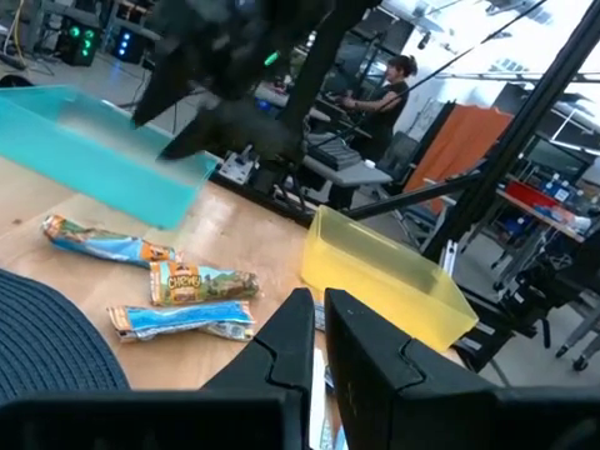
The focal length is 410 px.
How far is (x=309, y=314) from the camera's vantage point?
8.8 centimetres

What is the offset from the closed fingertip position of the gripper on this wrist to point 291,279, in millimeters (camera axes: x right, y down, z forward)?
(-16, 54, 442)

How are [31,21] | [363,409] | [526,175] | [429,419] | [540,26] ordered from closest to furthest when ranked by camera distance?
[429,419], [363,409], [31,21], [540,26], [526,175]

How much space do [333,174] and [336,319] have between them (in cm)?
94.6

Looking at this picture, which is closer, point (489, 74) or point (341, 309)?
point (341, 309)

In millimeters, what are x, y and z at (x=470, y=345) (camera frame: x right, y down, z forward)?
(350, 248, 846)

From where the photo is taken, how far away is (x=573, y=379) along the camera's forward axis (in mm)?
3106

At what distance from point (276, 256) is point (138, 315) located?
0.28m

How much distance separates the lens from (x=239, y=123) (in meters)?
0.32

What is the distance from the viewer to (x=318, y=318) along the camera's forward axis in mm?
478

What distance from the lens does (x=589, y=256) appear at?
768 mm

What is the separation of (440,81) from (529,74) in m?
0.83

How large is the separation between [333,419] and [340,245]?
0.40 m

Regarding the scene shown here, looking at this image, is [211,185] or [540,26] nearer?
[211,185]

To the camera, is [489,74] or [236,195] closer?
[236,195]

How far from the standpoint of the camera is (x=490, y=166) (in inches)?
28.84

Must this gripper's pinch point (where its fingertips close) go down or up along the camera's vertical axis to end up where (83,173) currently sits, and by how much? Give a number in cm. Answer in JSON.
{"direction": "up", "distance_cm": 8.1}

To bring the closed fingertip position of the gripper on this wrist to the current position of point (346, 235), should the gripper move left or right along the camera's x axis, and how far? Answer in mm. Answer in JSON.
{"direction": "right", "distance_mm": 78}

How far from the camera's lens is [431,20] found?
14.515 ft

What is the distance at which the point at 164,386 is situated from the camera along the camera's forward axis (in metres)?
0.29

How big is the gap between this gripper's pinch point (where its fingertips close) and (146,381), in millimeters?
235

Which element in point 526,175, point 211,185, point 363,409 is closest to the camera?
point 363,409

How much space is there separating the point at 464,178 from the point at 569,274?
0.908 ft

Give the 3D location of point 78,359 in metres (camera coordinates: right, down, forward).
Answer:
(-0.149, 0.090, 0.261)

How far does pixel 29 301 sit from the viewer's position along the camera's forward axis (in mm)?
278

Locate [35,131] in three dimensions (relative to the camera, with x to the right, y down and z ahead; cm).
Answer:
(-29.9, -10.5, 44.0)

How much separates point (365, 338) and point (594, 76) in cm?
488.2
